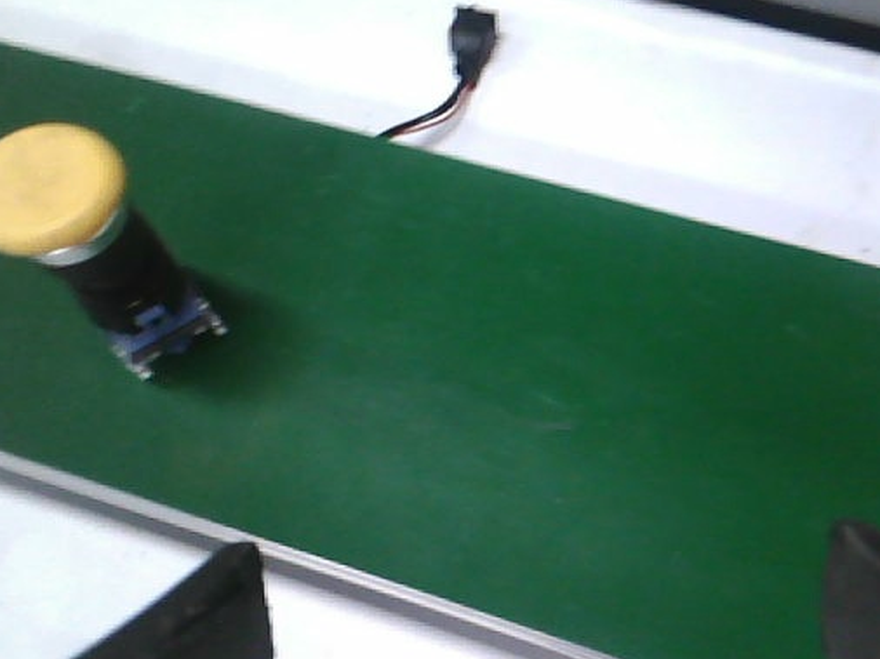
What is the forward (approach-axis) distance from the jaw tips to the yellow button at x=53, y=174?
10.6 cm
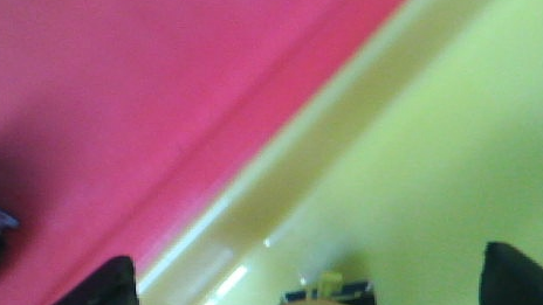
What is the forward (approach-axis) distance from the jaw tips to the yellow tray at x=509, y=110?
9.5 cm
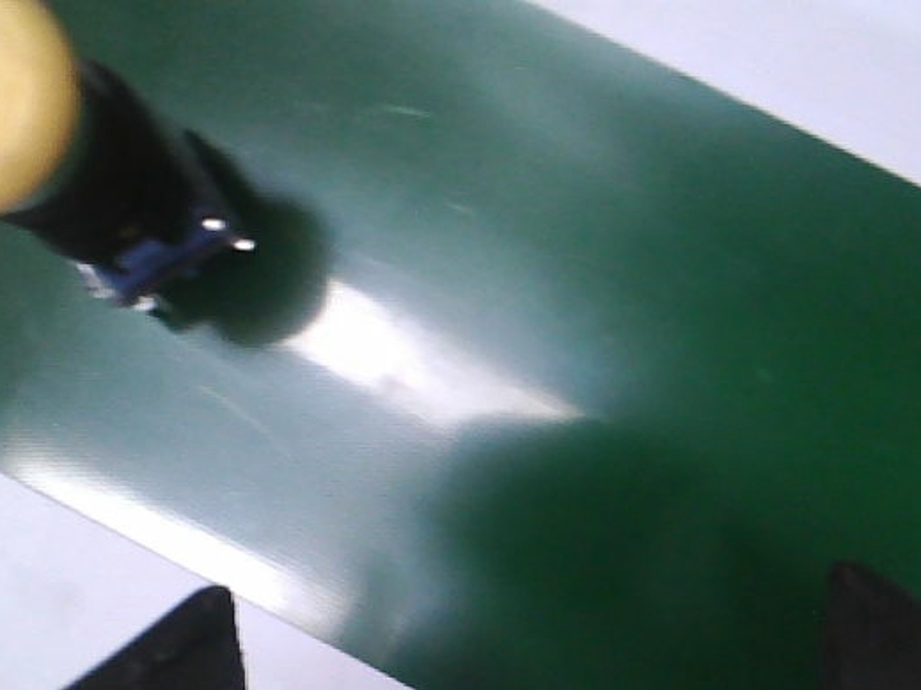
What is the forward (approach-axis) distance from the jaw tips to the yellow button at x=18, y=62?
2.1 cm
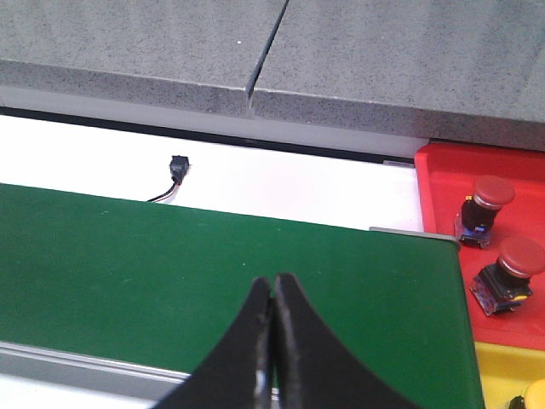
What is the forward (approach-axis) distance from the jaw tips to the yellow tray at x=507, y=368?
18.2 cm
